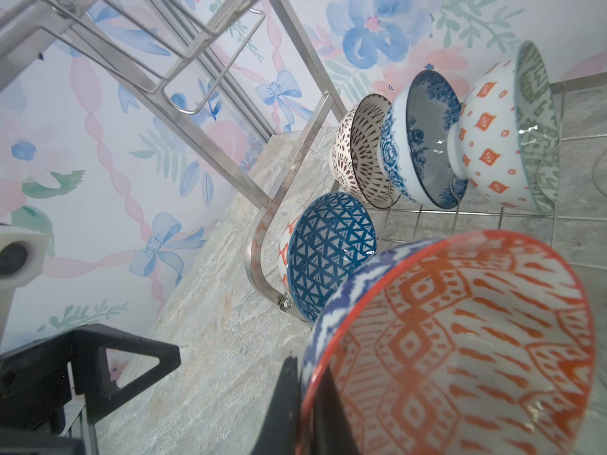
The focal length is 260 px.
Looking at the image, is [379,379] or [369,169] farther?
[369,169]

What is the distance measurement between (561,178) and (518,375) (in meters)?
0.244

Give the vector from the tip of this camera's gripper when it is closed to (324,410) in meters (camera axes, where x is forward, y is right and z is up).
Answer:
(-0.027, 0.003, 0.005)

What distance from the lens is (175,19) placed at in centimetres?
52.7

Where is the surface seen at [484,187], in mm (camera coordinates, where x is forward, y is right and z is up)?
(191, 137, 28)

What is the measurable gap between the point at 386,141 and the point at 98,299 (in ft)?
2.013

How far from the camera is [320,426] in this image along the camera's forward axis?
63 millimetres

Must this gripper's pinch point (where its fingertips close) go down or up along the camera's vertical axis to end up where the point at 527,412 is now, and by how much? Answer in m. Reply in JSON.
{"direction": "down", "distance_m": 0.024}

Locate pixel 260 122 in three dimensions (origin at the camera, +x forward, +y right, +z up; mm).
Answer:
(692, -118, 264)

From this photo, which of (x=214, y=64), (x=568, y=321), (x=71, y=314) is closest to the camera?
(x=568, y=321)

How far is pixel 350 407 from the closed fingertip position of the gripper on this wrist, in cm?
3.8

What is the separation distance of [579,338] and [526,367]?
0.079ft

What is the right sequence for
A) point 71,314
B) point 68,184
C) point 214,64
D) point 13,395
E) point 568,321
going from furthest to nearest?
point 214,64, point 71,314, point 68,184, point 13,395, point 568,321

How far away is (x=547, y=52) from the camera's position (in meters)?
0.290

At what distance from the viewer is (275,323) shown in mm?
367

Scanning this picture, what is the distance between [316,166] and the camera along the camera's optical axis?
19.95 inches

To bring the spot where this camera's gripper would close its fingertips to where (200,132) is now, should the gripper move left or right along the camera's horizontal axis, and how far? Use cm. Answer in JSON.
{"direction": "left", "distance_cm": 8.3}

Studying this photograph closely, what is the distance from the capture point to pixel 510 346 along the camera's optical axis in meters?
0.113

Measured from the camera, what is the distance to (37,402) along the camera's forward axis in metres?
0.171

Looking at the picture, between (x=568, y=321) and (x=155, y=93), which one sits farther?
(x=155, y=93)

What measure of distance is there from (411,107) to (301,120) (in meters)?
0.399

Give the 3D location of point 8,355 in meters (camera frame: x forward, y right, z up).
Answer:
(0.154, -0.175, -0.071)

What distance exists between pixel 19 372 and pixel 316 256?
206 millimetres

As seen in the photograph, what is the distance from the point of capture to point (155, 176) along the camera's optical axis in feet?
1.865

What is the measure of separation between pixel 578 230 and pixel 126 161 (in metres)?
0.690

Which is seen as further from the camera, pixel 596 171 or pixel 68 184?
pixel 68 184

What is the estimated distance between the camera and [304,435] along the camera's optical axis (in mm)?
66
